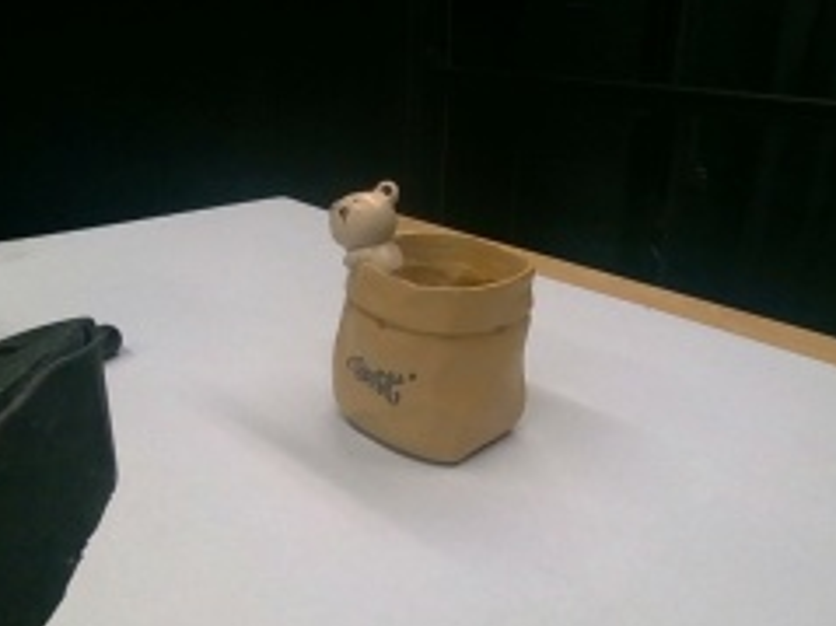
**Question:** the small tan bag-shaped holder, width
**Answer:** 0.077 meters

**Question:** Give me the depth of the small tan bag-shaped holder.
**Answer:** 0.286 meters

